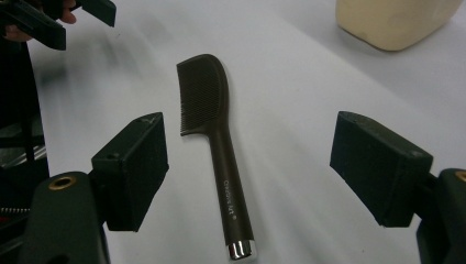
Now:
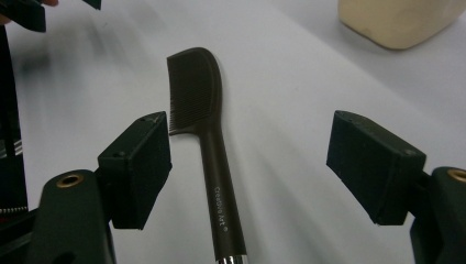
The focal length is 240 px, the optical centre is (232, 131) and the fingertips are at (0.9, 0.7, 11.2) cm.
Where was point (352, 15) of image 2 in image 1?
[349, 20]
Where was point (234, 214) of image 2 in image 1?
[242, 205]
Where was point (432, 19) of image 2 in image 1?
[423, 22]
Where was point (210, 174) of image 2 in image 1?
[219, 169]
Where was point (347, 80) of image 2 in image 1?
[346, 81]
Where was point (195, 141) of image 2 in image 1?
[204, 140]
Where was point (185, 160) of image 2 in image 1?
[195, 157]
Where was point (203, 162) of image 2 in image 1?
[213, 158]
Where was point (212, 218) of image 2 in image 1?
[222, 208]
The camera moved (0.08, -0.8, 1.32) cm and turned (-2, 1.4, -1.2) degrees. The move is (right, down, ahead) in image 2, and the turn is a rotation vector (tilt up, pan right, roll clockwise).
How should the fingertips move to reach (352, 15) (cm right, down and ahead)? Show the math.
In image 1: (349, 20)
Lens distortion: small
Corrected for the turn = (349, 20) rotated by (2, -1.4, 1.2) degrees = (346, 13)
Disparity in x = 346 - 352 = -6 px, too small to triangulate
Depth ≈ 21.1 cm
Right of the camera = (x - centre x) * depth / focal length = (352 - 232) * 21.1 / 240 = 10.6 cm
Down from the camera = (y - centre y) * depth / focal length = (15 - 131) * 21.1 / 240 = -10.2 cm
Offset = (right, down, depth) - fingertips = (10.6, -10.2, 21.1) - (0.9, 0.7, 11.2) = (9.7, -10.9, 9.9) cm
Between the fingers? no
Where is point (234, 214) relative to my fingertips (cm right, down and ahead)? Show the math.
In image 1: (242, 205)
Lens distortion: small
Corrected for the turn = (242, 205) rotated by (2, -1.4, 1.2) degrees = (235, 196)
Disparity in y = 196 - 214 = -18 px
Pixels from centre = 196 - 131 = 65 px
Depth = (focal length * move down - pixels from centre * move ahead) / disparity = (240 * (-0.8) - 65 * 1.32) / (-18) = (-192 - 85.8) / (-18) = -277.8 / (-18) = 15.4 cm
Right of the camera = (x - centre x) * depth / focal length = (234 - 232) * 15.4 / 240 = 0.1 cm
Down from the camera = (y - centre y) * depth / focal length = (214 - 131) * 15.4 / 240 = 5.3 cm
Offset = (right, down, depth) - fingertips = (0.1, 5.3, 15.4) - (0.9, 0.7, 11.2) = (-0.8, 4.6, 4.2) cm
Between the fingers? no
